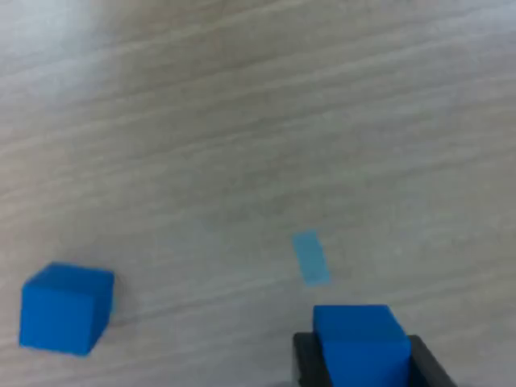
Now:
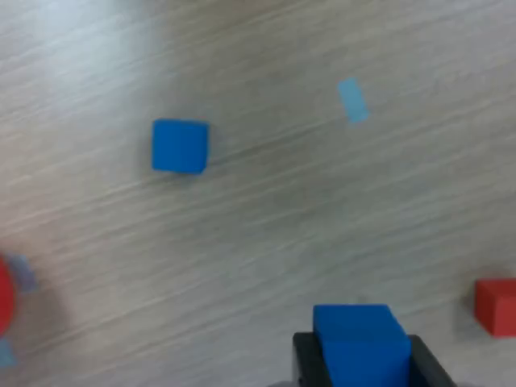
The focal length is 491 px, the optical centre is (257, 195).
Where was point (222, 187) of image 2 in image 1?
[129, 356]
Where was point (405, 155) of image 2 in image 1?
hidden
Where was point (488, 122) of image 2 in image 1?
[490, 304]
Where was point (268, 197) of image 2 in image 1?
[190, 372]
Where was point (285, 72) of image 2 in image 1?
[220, 218]
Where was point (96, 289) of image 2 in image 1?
out of view
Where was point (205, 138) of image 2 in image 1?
[97, 310]
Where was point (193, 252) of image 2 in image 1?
out of view
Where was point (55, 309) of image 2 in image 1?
out of view
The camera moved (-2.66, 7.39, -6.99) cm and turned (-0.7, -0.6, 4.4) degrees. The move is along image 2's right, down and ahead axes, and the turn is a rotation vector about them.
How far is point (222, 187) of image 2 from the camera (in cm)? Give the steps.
Match in image 1: (129, 356)
Lens distortion: small
Corrected for the turn = (129, 356) rotated by (0.7, 0.6, -4.4) degrees = (147, 358)
Shift in y = 358 − 187 = 171 px
Pixels from centre = 358 − 195 = 163 px
Depth = (focal length × move down − pixels from centre × move ahead) ÷ shift = (491 × 7.39 − 163 × (-6.99)) ÷ 171 = (3628.49 − (-1139.37)) ÷ 171 = 4767.86 ÷ 171 = 27.9 cm
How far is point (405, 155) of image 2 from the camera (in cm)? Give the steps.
Match in image 1: hidden, so can't triangulate
Depth ≈ 27.6 cm
